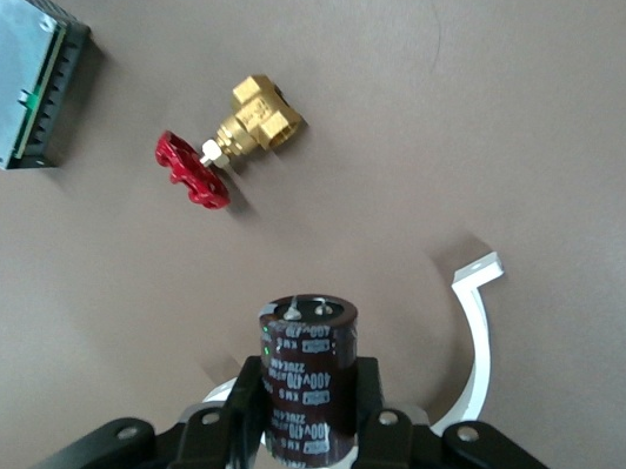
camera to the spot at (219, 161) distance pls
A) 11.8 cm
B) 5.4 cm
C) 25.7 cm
C) 25.7 cm
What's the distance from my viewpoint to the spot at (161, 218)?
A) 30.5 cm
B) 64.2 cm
A) 30.5 cm
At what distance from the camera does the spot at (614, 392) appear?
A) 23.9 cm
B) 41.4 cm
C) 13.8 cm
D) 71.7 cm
A) 23.9 cm
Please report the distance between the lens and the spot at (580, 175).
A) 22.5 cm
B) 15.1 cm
A) 22.5 cm
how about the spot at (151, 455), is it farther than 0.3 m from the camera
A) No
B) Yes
A) No
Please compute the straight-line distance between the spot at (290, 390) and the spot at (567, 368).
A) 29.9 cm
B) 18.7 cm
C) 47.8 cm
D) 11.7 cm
B) 18.7 cm
